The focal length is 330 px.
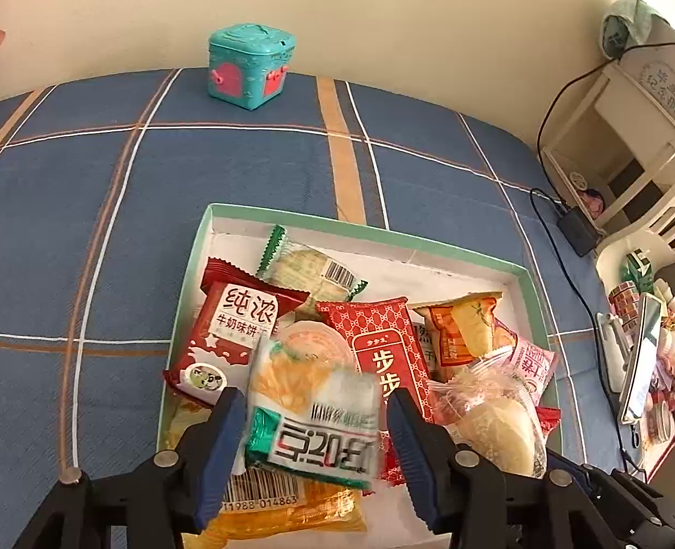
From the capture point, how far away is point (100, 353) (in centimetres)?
17.2

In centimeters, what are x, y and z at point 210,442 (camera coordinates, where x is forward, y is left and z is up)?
(7.5, 3.3, -4.3)

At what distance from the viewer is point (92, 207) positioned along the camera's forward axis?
0.724ft

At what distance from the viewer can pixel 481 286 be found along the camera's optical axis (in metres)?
0.296

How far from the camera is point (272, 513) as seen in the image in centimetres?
12.0

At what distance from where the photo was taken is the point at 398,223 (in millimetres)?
302

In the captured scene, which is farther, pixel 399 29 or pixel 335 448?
pixel 399 29

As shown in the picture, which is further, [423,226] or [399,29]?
[399,29]

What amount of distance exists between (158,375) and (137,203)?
0.144m

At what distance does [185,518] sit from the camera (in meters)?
0.052

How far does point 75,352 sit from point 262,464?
15.6 cm

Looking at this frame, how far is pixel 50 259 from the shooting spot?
18.9 centimetres

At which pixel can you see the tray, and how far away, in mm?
[529, 285], 284 mm

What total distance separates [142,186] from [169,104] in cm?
13.8

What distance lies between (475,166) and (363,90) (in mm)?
190

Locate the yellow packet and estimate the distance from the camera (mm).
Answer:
(282, 512), 122 mm

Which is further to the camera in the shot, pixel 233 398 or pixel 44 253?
pixel 44 253

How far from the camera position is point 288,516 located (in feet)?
0.401

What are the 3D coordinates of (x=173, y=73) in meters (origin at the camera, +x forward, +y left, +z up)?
(0.350, 0.210, 0.278)
